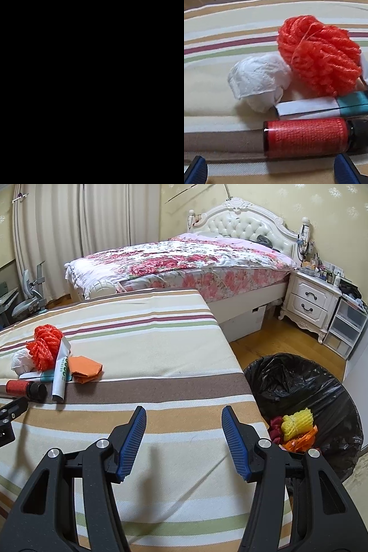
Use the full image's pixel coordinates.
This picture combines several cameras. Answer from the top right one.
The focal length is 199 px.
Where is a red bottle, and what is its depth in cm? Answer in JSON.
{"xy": [308, 137], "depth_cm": 11.4}
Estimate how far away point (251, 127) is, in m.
0.146
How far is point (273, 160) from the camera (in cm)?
12.9
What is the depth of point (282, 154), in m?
0.119
